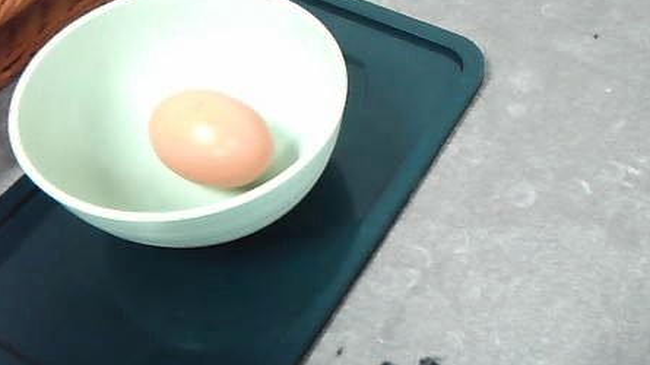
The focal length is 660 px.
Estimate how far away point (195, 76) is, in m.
0.315
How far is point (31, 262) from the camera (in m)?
0.292
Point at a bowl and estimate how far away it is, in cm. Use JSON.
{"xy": [104, 189], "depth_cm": 27.6}
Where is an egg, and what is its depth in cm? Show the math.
Location: (212, 137)
Edges: (152, 115), (270, 162)
Size in the image = sqrt((270 - 152)**2 + (162 - 115)**2) = 127 px
True size ~ 5.2 cm
Depth = focal length * true size / size in the image = 660 * 5.2 / 127 = 27.0 cm
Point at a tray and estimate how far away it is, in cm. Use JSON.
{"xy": [294, 316], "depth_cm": 27.9}
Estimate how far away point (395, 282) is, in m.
0.293
